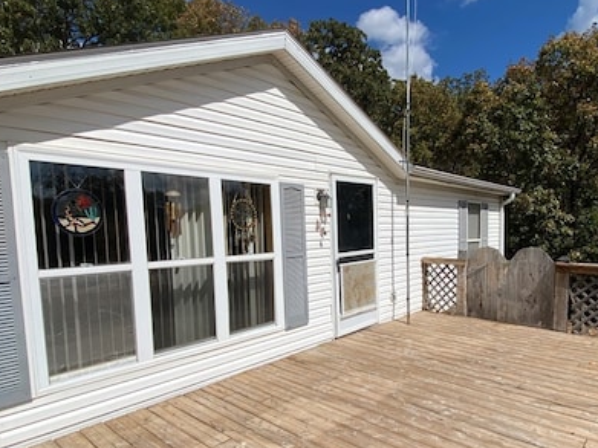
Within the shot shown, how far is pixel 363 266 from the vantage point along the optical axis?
6176 millimetres

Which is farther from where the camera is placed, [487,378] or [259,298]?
[259,298]

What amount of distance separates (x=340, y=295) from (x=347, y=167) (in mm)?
1870

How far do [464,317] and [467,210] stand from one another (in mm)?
3045

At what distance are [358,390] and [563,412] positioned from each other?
1.82 metres

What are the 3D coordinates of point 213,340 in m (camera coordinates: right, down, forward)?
(-0.87, 1.24, 4.32)

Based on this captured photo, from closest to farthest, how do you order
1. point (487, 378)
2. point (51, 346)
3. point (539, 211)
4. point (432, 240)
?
point (51, 346) < point (487, 378) < point (432, 240) < point (539, 211)

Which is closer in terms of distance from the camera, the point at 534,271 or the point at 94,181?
the point at 94,181

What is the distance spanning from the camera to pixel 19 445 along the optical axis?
311cm

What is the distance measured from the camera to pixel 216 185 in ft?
14.4

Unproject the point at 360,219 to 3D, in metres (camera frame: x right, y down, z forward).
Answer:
(0.97, -0.05, 6.23)

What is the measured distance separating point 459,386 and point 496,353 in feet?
4.13

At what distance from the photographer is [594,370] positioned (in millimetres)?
3994

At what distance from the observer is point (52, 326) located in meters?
3.32

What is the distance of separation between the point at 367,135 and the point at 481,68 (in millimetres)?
21162

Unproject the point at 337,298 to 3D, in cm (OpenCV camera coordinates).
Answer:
(58, 109, 574)

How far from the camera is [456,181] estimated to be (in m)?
7.90

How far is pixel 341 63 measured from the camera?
2092cm

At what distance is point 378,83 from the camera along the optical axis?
20.8 metres

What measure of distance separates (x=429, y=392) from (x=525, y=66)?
16.3m

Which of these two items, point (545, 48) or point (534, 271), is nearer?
point (534, 271)

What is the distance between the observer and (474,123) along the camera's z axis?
13874 millimetres

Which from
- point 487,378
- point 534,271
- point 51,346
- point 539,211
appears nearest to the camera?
point 51,346
